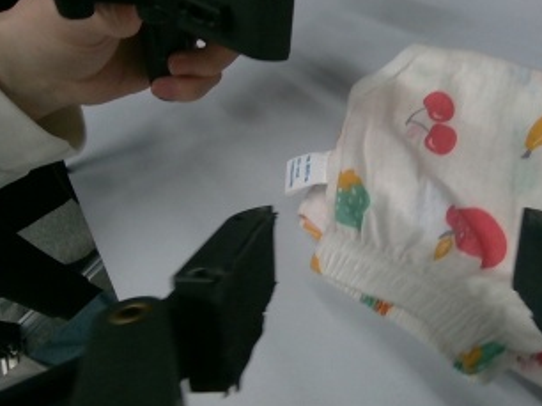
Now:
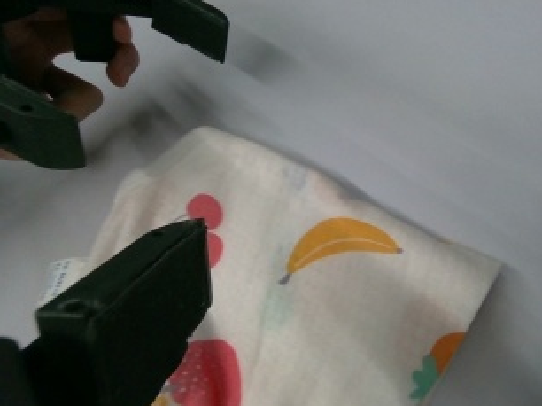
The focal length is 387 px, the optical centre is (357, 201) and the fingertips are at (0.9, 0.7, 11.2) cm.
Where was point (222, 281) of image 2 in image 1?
[461, 161]
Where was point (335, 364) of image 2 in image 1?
out of view
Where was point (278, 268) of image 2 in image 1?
[519, 147]
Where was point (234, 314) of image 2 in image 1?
[482, 185]
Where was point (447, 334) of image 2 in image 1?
out of view
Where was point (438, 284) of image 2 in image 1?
out of view
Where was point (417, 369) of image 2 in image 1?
out of view
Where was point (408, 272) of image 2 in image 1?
out of view
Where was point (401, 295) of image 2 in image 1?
out of view
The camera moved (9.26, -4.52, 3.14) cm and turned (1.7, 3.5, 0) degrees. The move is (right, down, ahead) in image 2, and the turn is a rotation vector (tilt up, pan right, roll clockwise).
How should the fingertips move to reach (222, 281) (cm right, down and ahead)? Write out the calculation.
Match in image 1: (461, 161)
Lens distortion: small
Corrected for the turn = (461, 161) rotated by (-1.7, -3.5, 0) degrees = (436, 173)
Disparity in x = 436 - 222 = 214 px
Pixels from centre = 436 - 357 = 79 px
Depth = (focal length * move right - pixels from centre * move ahead) / disparity = (387 * 9.26 - 79 * 3.14) / 214 = (3583.62 - 248.06) / 214 = 3335.56 / 214 = 15.6 cm
Right of the camera = (x - centre x) * depth / focal length = (222 - 357) * 15.6 / 387 = -5.4 cm
Down from the camera = (y - centre y) * depth / focal length = (281 - 201) * 15.6 / 387 = 3.2 cm
From the fingertips = (right, down, depth) - fingertips = (-5.4, 3.2, 15.6) - (0.9, 0.7, 11.2) = (-6.3, 2.5, 4.4) cm
Is that point where the fingertips would close? no
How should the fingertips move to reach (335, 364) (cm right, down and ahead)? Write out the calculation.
Match in image 1: out of view, so can't triangulate
Depth by eye ≈ 12.6 cm
Right of the camera = (x - centre x) * depth / focal length = (335 - 357) * 12.6 / 387 = -0.7 cm
Down from the camera = (y - centre y) * depth / focal length = (364 - 201) * 12.6 / 387 = 5.3 cm
From the fingertips = (right, down, depth) - fingertips = (-0.7, 5.3, 12.6) - (0.9, 0.7, 11.2) = (-1.6, 4.6, 1.4) cm
Is that point where the fingertips would close? no
